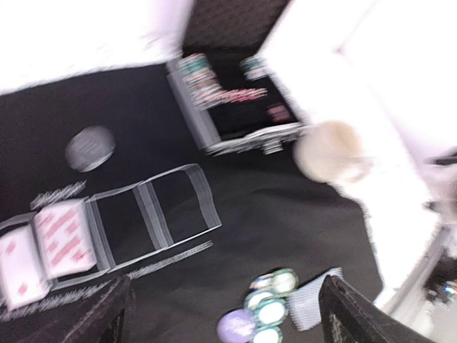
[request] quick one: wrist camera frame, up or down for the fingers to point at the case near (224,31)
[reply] up
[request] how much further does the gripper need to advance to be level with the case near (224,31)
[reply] 417mm
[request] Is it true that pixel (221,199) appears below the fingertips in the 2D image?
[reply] no
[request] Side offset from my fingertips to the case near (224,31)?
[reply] left 5mm
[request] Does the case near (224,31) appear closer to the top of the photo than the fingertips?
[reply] yes
